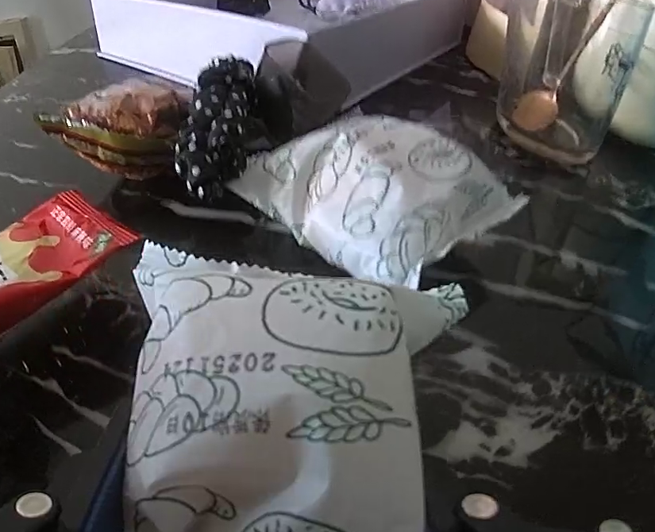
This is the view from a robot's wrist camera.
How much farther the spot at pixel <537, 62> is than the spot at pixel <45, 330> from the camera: 75 mm.
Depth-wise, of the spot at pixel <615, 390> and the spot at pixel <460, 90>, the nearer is the spot at pixel <615, 390>.
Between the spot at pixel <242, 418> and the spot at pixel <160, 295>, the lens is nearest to the spot at pixel <242, 418>.
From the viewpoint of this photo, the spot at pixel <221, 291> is 100 mm away.
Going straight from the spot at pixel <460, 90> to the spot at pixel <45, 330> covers 307 mm.
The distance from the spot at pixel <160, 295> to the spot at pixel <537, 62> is 244 mm.
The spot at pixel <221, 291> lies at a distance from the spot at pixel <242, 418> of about 29 mm.
